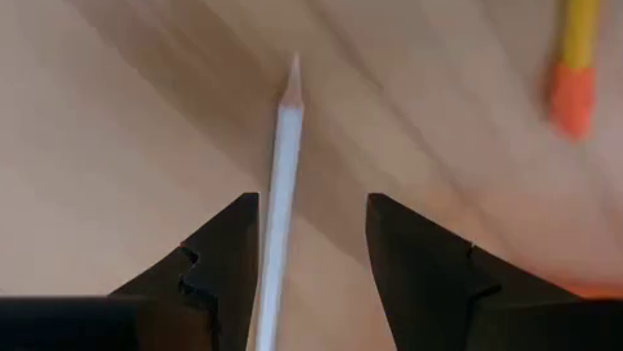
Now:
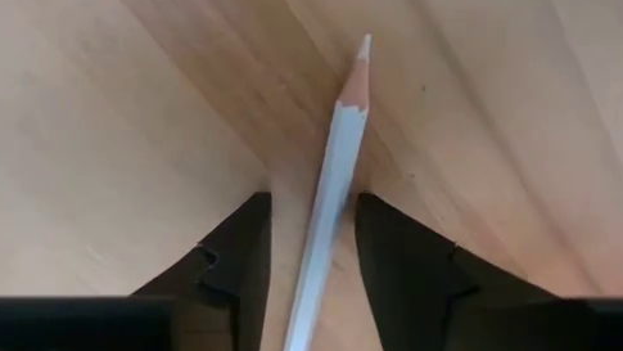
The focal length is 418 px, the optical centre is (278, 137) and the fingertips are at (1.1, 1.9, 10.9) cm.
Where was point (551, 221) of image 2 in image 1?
[453, 182]
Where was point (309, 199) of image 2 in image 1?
[266, 179]
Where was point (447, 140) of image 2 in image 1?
[362, 122]
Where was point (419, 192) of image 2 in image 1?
[347, 163]
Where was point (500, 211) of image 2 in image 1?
[411, 175]
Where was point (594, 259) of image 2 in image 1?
[493, 211]
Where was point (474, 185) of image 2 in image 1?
[387, 155]
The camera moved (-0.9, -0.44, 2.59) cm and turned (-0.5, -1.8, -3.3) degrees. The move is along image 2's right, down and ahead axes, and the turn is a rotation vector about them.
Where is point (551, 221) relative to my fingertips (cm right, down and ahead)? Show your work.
Same point in image 1: (453, 182)
Lens distortion: small
With the camera's turn undone = (453, 182) rotated by (0.5, 1.8, 3.3) degrees = (466, 189)
Disparity in x = 466 - 551 = -85 px
Pixels from centre = 466 - 278 = 188 px
Depth = (focal length * move right - pixels from centre * move ahead) / disparity = (418 * (-0.9) - 188 * 2.59) / (-85) = (-376.2 - 486.92) / (-85) = -863.12 / (-85) = 10.2 cm
Right of the camera = (x - centre x) * depth / focal length = (551 - 278) * 10.2 / 418 = 6.7 cm
Down from the camera = (y - centre y) * depth / focal length = (221 - 137) * 10.2 / 418 = 2.0 cm
From the fingertips = (right, down, depth) - fingertips = (6.7, 2.0, 10.2) - (1.1, 1.9, 10.9) = (5.6, 0.1, -0.7) cm
Would the fingertips close on that exact spot? no
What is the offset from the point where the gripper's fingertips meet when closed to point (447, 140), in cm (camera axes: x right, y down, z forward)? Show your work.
Same point in image 1: (362, 122)
Lens distortion: small
With the camera's turn undone = (362, 122) rotated by (0.5, 1.8, 3.3) degrees = (377, 124)
Disparity in x = 377 - 447 = -70 px
Pixels from centre = 377 - 278 = 99 px
Depth = (focal length * move right - pixels from centre * move ahead) / disparity = (418 * (-0.9) - 99 * 2.59) / (-70) = (-376.2 - 256.41) / (-70) = -632.61 / (-70) = 9.0 cm
Right of the camera = (x - centre x) * depth / focal length = (447 - 278) * 9.0 / 418 = 3.6 cm
Down from the camera = (y - centre y) * depth / focal length = (140 - 137) * 9.0 / 418 = 0.1 cm
From the fingertips = (right, down, depth) - fingertips = (3.6, 0.1, 9.0) - (1.1, 1.9, 10.9) = (2.5, -1.8, -1.9) cm
Would the fingertips close on that exact spot? no
